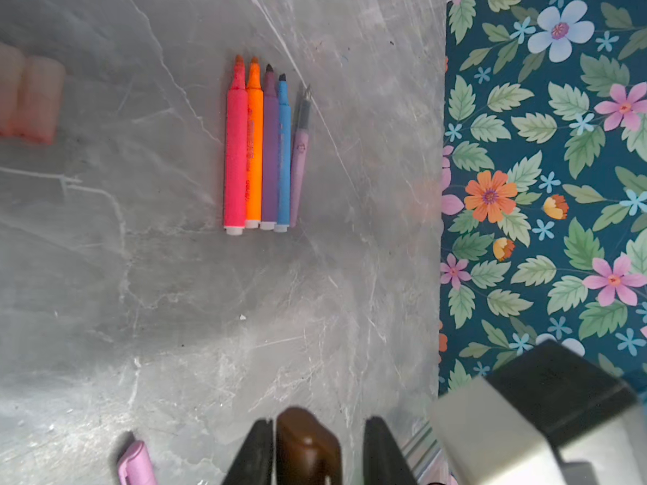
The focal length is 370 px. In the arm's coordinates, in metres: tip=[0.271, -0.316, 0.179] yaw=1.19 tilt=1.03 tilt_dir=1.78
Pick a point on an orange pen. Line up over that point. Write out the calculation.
Orange pen: at (254, 156)
Where the gripper would land: (59, 344)
Gap right in the picture ≈ 0.116 m
Gap up in the picture ≈ 0.111 m
Picture right, in the arm's axes = (cos(yaw), sin(yaw)) = (cos(1.19), sin(1.19)) = (0.372, 0.928)
Picture up, in the arm's axes = (-sin(yaw), cos(yaw)) = (-0.928, 0.372)
Move = gap right × picture right + gap up × picture up = 0.116 × (0.372, 0.928) + 0.111 × (-0.928, 0.372) = (-0.060, 0.149) m
Goal = tip + move = (0.271, -0.316) + (-0.060, 0.149) = (0.211, -0.167) m
Length of the move = √((-0.060)² + 0.149²) = 0.161 m
Lined up before moving (within 0.02 m)? 0.161 ≥ 0.02, so no
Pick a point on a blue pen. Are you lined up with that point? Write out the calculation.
Blue pen: at (283, 85)
Where the gripper would land: (59, 344)
Gap right in the picture ≈ 0.149 m
Gap up in the picture ≈ 0.173 m
Picture right, in the arm's axes = (cos(yaw), sin(yaw)) = (cos(1.19), sin(1.19)) = (0.372, 0.928)
Picture up, in the arm's axes = (-sin(yaw), cos(yaw)) = (-0.928, 0.372)
Move = gap right × picture right + gap up × picture up = 0.149 × (0.372, 0.928) + 0.173 × (-0.928, 0.372) = (-0.105, 0.203) m
Goal = tip + move = (0.271, -0.316) + (-0.105, 0.203) = (0.166, -0.113) m
Length of the move = √((-0.105)² + 0.203²) = 0.229 m
Lined up (within 0.02 m)? 0.229 ≥ 0.02, so no
